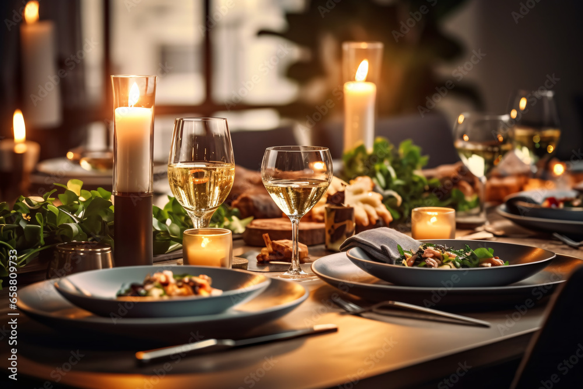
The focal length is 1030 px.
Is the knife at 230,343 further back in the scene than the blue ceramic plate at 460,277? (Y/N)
N
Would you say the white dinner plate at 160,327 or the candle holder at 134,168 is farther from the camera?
candle holder
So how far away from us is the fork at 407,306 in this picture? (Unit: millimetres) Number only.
1051
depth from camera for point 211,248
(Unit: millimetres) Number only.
1172
